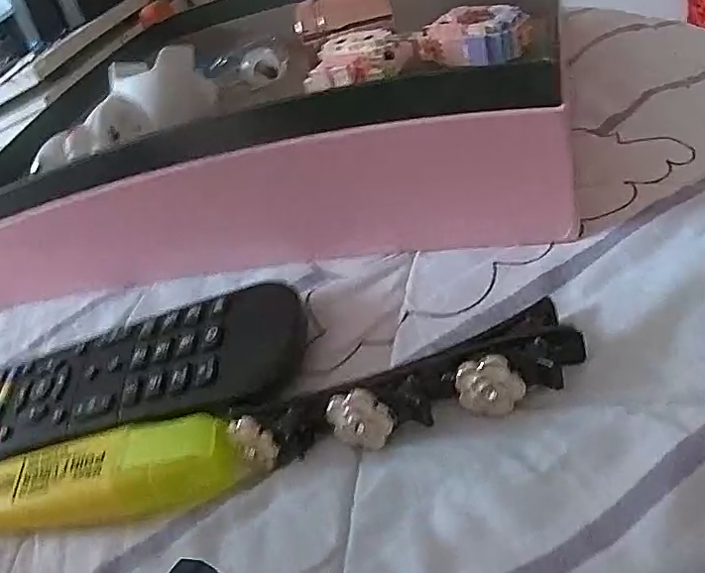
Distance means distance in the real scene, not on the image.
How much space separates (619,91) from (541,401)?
17.2 centimetres

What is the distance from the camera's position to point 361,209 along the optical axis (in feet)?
0.626

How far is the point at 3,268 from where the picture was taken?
254 millimetres

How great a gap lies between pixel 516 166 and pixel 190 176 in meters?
0.103

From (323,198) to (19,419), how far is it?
0.412ft

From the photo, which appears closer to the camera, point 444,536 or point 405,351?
point 444,536

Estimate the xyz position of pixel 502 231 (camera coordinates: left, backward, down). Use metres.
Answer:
(-0.045, -0.182, -0.017)

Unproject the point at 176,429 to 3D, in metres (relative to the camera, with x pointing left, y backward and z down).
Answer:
(0.047, -0.152, 0.035)

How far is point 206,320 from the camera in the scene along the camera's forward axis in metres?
0.183

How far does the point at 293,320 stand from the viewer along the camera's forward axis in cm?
17.1

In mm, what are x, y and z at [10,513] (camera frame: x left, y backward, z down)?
(106, -155, 61)

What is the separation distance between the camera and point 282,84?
335mm

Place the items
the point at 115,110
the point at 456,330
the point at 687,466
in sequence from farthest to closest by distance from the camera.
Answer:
the point at 115,110 > the point at 456,330 > the point at 687,466

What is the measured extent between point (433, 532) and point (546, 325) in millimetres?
58

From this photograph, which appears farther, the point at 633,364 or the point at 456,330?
the point at 456,330

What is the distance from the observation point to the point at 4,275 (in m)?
0.257

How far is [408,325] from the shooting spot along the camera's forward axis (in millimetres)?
170

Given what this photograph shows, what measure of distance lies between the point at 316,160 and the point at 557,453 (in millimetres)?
110

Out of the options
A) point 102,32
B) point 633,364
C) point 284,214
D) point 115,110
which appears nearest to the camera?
point 633,364

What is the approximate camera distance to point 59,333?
9.15 inches

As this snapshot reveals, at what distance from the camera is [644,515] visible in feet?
0.345

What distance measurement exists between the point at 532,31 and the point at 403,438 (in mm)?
239

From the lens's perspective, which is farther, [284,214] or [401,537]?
[284,214]
